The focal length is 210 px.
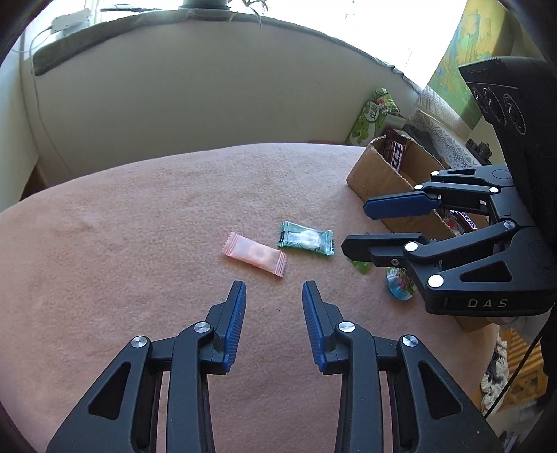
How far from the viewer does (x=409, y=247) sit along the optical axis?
0.306ft

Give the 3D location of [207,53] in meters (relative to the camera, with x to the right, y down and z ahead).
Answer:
(-0.166, -0.440, 0.372)

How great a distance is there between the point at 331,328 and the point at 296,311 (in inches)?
2.85

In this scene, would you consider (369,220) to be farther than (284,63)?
No

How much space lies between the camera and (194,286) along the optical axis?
5.39 inches

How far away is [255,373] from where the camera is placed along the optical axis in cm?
11.3

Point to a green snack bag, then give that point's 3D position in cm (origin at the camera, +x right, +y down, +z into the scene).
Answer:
(374, 116), at (40.6, -46.7, 71.1)

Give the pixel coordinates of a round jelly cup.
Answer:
[400,284]

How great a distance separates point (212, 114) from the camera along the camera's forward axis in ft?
1.753

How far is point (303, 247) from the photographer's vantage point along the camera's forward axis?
6.81 inches

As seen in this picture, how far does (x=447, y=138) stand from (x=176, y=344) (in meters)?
1.286

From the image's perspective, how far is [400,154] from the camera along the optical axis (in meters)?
0.228

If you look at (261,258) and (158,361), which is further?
(261,258)

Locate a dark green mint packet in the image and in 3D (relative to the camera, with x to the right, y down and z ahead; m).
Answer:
[306, 239], at (0.027, 0.006, 0.178)

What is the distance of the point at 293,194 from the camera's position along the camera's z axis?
0.210 metres

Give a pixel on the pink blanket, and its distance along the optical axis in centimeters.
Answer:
(139,227), 14.9 centimeters

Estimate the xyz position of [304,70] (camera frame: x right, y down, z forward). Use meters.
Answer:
(0.091, -0.499, 0.524)

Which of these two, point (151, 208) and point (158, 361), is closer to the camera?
point (158, 361)

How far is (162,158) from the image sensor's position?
203 millimetres

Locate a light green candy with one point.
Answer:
(362, 265)

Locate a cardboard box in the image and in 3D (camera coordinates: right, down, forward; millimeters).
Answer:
[376, 174], at (107, -60, 201)

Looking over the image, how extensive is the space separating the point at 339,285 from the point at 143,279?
14.9cm

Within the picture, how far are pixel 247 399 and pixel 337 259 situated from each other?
0.430 ft
